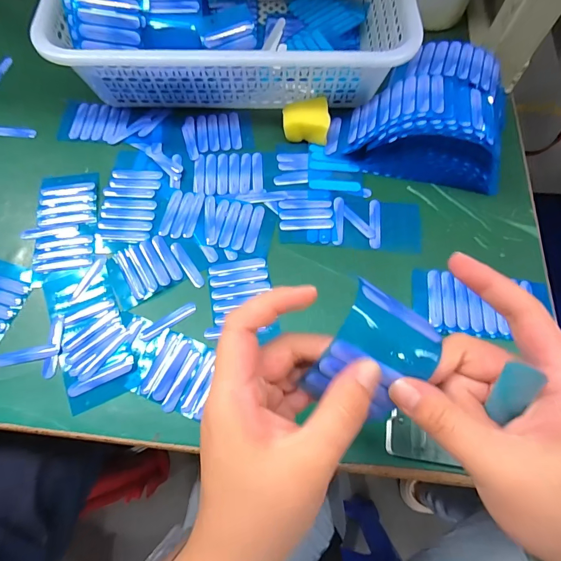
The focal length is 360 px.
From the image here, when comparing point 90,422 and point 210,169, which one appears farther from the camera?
point 210,169

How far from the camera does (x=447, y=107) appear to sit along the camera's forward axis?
311 mm

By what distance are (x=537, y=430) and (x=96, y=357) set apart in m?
0.294

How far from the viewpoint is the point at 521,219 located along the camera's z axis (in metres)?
0.345

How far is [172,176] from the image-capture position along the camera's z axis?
1.188 feet

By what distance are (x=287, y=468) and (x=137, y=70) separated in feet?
1.185

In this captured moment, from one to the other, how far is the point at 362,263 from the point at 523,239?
0.158m

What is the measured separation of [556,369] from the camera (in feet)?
0.515

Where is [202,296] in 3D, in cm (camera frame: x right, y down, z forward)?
(-6.8, 1.4, 31.4)

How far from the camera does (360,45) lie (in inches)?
17.25

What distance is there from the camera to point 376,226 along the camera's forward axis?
1.121 ft

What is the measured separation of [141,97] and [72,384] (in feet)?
0.948

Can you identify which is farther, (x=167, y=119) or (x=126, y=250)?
(x=167, y=119)

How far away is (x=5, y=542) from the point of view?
15.32 inches

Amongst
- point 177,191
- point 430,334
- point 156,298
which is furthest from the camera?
point 177,191

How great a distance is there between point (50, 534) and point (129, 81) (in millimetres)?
531

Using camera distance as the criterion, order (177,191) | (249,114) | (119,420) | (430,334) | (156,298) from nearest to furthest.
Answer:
(430,334)
(119,420)
(156,298)
(177,191)
(249,114)

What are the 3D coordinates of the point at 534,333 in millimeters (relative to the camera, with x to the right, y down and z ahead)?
(118, 25, 166)

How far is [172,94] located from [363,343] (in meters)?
0.330

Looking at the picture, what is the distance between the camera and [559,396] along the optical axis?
154 mm

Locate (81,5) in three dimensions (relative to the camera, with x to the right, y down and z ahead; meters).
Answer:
(-0.174, -0.240, 0.312)

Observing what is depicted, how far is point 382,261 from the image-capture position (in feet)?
1.076
